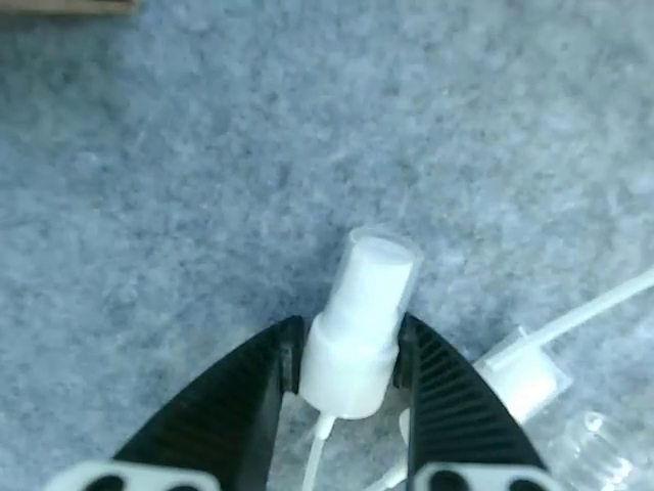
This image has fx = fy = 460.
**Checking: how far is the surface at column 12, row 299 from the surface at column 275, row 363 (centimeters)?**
7.4 cm

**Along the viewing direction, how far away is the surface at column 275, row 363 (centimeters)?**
10.5 cm

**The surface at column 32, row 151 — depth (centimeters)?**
10.6 cm

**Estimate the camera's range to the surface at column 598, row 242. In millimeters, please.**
109 mm

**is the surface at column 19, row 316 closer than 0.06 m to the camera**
nope

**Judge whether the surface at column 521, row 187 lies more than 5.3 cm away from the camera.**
yep

